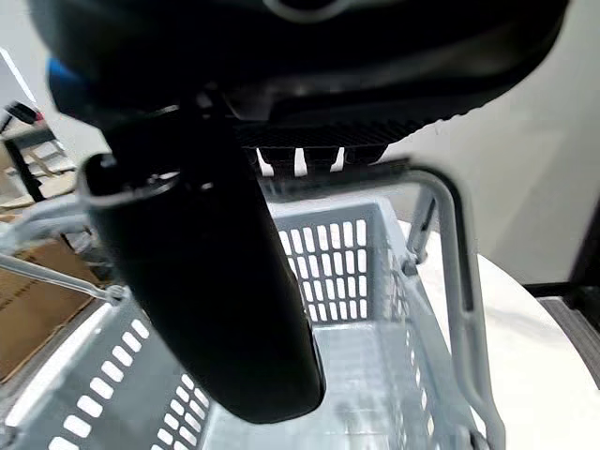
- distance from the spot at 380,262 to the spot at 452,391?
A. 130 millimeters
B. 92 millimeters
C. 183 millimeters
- C
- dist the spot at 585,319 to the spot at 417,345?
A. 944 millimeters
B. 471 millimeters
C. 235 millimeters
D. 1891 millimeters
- A
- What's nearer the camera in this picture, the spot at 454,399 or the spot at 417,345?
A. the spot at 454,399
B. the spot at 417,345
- A
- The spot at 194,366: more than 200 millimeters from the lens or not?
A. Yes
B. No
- B
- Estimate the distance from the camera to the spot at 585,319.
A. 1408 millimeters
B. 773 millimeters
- B
